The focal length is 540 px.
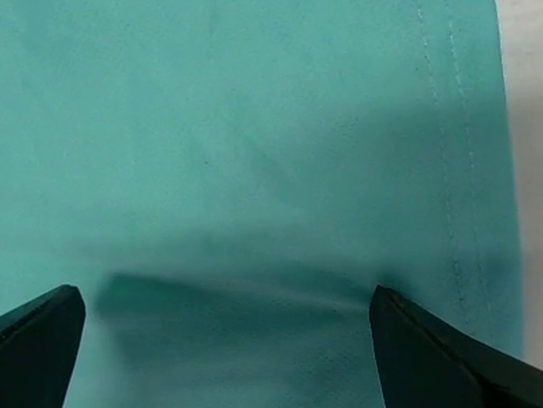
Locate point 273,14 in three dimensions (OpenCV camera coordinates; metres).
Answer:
(0.000, -0.049, 0.144)

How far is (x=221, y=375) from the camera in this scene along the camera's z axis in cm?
16.2

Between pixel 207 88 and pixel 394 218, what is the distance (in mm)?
62

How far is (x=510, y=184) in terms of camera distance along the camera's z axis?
5.62 inches

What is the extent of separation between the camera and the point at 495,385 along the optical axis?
0.082 meters

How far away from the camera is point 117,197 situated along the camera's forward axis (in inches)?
6.19

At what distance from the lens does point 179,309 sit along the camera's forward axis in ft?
0.526

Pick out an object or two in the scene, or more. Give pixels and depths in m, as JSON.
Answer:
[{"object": "stitched bottom hem", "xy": [448, 109], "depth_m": 0.142}]

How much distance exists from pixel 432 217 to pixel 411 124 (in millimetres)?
25

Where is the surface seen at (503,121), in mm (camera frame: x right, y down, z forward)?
(59, -21, 141)

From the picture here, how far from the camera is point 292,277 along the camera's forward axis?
6.06 inches

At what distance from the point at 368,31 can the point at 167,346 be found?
107 mm

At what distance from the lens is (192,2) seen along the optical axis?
146 mm

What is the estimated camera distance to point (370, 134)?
14.5cm

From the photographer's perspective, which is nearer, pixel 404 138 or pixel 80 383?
pixel 404 138

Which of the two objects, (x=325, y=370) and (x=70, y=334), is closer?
(x=70, y=334)

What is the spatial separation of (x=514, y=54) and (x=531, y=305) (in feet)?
0.215
